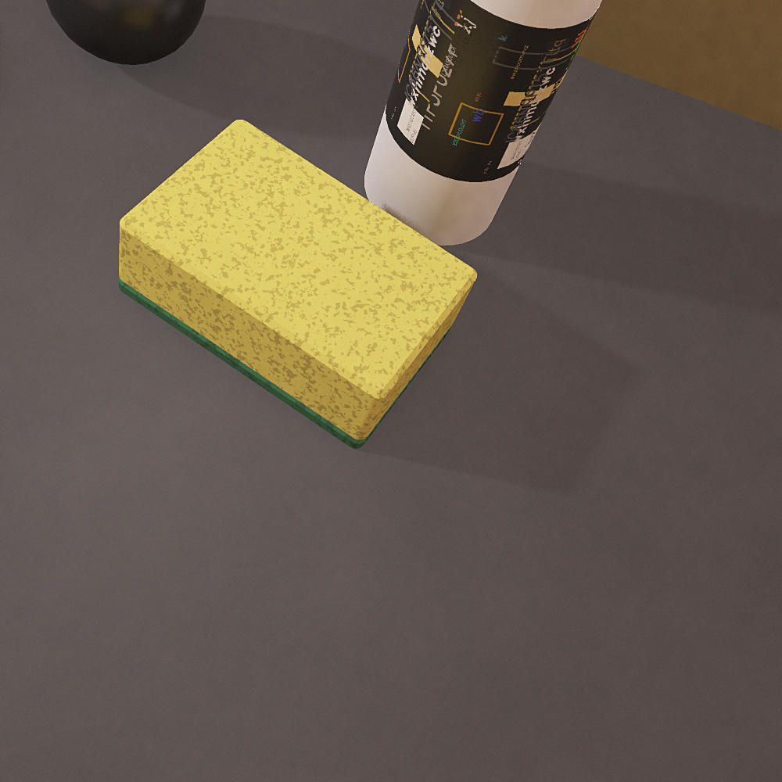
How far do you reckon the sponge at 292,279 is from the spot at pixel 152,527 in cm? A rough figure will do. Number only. 10
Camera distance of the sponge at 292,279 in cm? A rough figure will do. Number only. 34
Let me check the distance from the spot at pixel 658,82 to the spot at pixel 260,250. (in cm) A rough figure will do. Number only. 27
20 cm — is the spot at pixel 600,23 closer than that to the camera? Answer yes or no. no
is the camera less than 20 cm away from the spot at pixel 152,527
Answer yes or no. no
